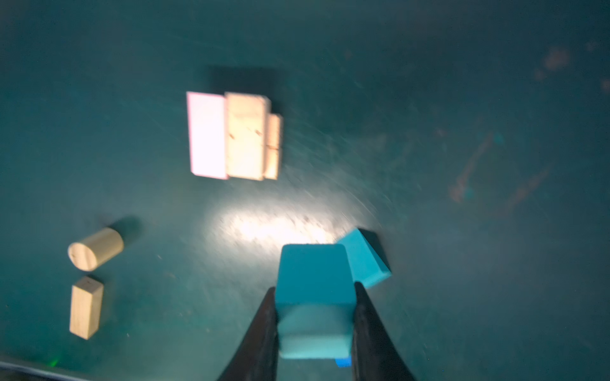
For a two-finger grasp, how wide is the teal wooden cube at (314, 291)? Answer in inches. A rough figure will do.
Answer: The breadth of the teal wooden cube at (314, 291) is about 1 in.
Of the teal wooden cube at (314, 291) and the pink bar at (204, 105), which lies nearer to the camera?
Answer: From the camera's viewpoint, the closer of the teal wooden cube at (314, 291) and the pink bar at (204, 105) is the teal wooden cube.
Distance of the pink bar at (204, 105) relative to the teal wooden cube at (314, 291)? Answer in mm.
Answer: Measured point to point, the teal wooden cube at (314, 291) and the pink bar at (204, 105) are 145 mm apart.
